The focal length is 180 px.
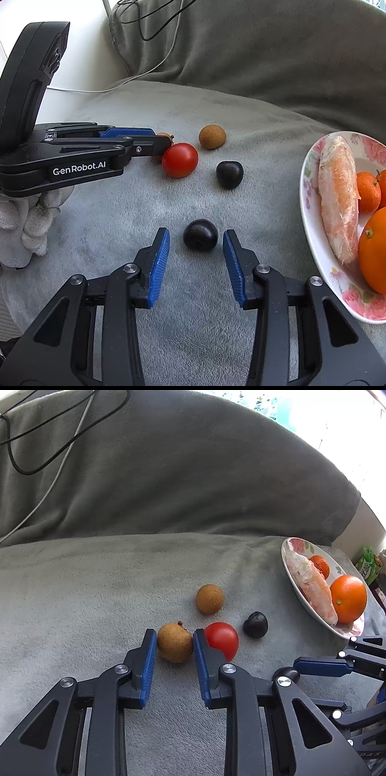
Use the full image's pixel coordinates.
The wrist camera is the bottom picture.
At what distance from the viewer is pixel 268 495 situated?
25.7 cm

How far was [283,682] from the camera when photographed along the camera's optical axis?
67mm

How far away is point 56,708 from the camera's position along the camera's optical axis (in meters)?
0.045

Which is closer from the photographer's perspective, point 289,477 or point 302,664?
point 302,664

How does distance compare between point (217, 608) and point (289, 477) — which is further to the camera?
point (289, 477)

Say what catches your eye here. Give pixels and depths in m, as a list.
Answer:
- dark plum (255, 624): 0.152 m
- grey cushion (164, 479): 0.200 m
- red tomato (222, 637): 0.124 m
- brown round fruit (174, 645): 0.116 m

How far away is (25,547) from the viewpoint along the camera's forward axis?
5.88 inches

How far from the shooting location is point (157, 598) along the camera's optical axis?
0.160 m

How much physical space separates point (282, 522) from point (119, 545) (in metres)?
0.293

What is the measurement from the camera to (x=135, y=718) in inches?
3.71

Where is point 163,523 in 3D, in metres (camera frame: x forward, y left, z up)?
(0.248, 0.040, 0.085)

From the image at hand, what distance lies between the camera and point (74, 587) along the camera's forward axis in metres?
0.143

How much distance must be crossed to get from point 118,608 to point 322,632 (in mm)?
235

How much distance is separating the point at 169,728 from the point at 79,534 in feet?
0.809

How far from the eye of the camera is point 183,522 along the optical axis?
10.13 inches

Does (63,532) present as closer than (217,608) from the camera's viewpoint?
No

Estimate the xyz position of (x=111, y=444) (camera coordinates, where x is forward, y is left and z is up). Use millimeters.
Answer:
(145, 85, 156)

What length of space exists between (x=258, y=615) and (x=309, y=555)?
0.620 feet
